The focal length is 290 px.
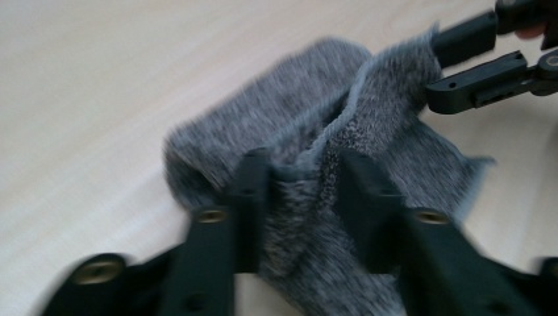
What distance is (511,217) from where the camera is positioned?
6.65 inches

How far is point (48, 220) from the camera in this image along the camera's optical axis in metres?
0.133

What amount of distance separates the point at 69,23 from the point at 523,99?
35.9 centimetres

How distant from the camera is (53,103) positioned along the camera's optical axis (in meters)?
0.168

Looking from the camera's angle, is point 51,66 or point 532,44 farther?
point 532,44

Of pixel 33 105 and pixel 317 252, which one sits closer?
pixel 317 252

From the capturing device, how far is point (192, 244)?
0.197 feet

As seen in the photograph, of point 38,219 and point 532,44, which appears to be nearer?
point 38,219

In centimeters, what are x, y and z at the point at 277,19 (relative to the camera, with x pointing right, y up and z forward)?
(-0.2, 12.0, 24.5)

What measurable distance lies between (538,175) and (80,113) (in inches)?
11.57

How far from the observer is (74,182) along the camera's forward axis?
5.66 inches

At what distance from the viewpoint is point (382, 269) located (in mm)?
74

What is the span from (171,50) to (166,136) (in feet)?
0.251

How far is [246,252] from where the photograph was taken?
72mm

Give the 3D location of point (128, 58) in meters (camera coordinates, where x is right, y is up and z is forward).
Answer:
(-0.104, 0.069, 0.196)

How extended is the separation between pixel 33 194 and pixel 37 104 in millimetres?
60

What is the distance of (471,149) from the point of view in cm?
19.4
